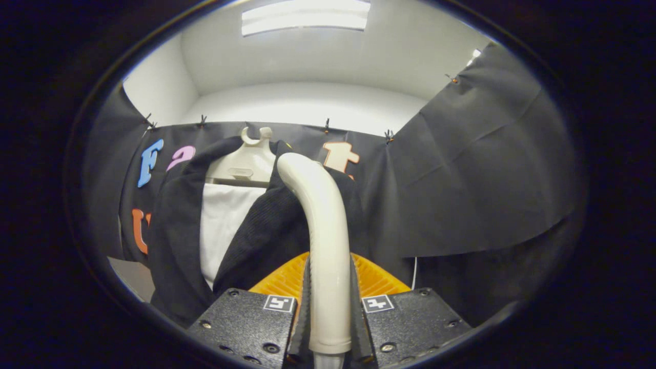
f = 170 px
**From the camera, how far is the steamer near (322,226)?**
0.112 metres

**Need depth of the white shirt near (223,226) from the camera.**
0.194 metres

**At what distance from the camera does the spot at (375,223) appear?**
0.736 metres

